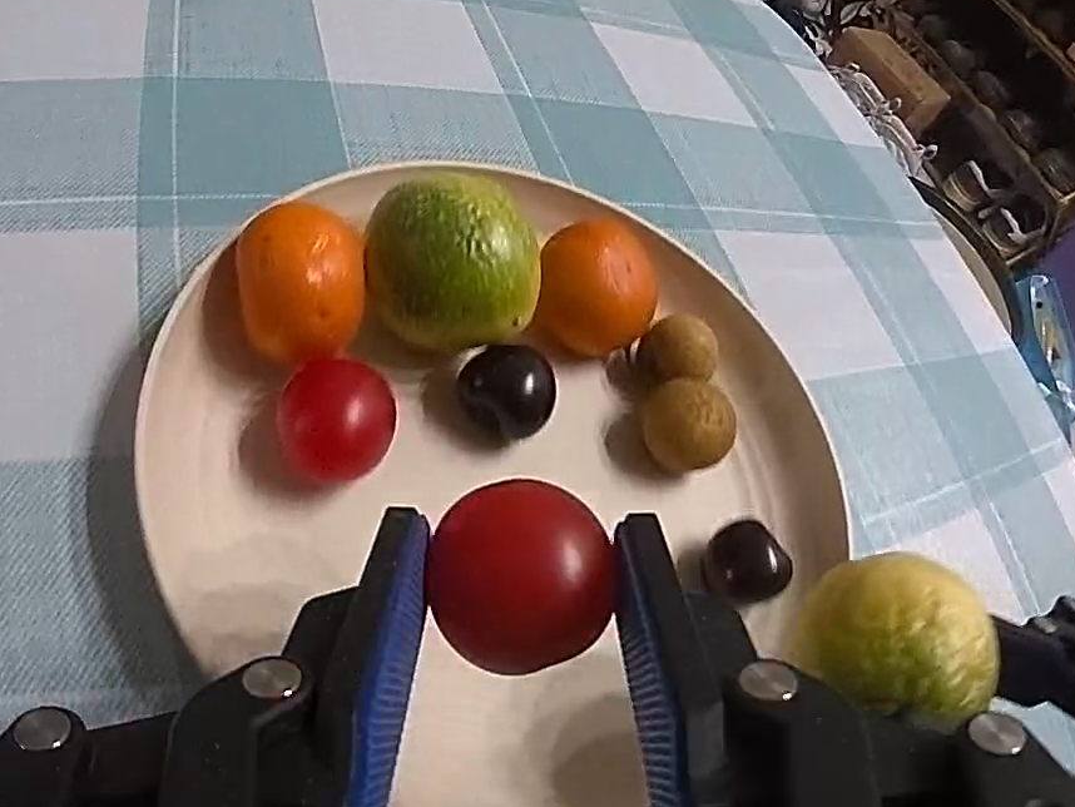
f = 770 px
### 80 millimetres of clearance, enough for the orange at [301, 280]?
Yes.

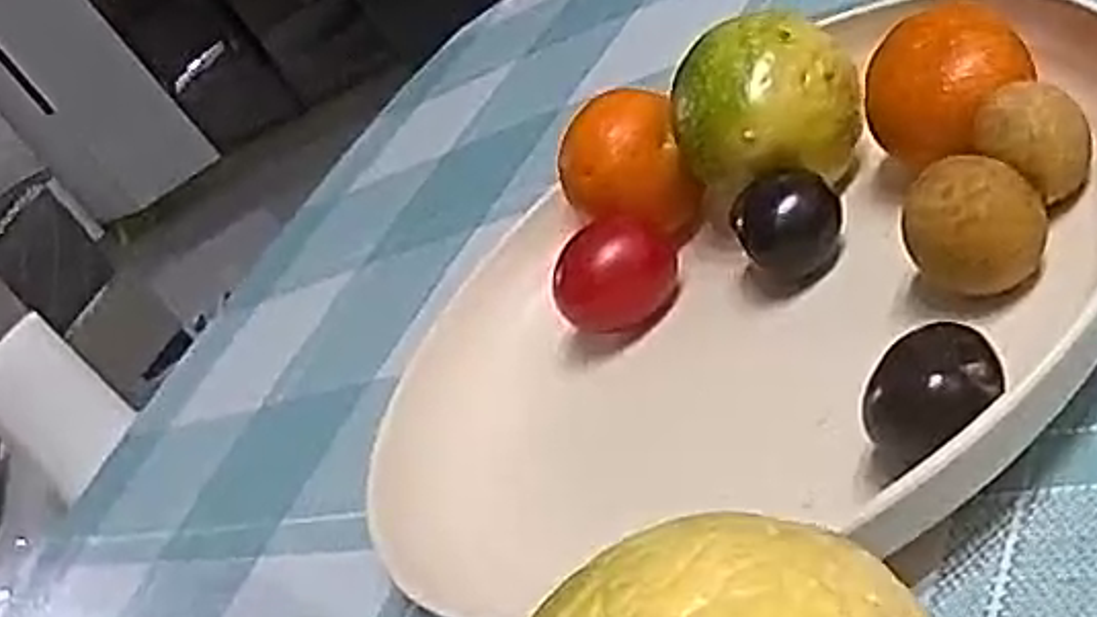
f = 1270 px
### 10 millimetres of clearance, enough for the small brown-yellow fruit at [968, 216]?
No.

